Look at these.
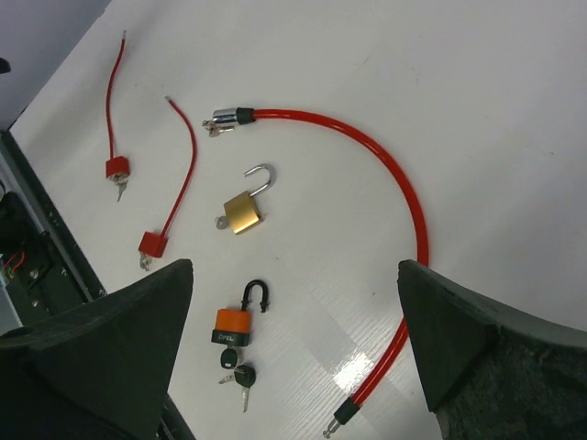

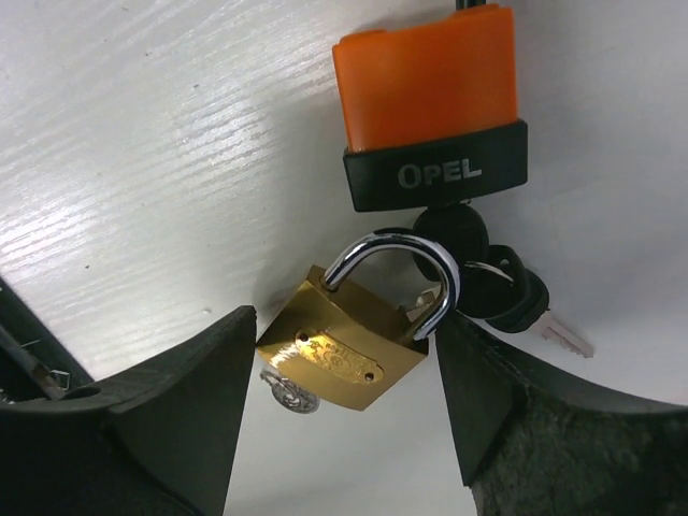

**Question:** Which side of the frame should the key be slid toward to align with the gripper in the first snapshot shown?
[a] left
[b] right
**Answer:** b

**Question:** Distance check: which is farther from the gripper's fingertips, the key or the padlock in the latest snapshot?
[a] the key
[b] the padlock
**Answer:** a

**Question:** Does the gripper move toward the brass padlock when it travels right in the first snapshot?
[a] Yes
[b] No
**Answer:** b

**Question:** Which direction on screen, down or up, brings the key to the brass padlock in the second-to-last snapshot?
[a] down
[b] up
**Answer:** b

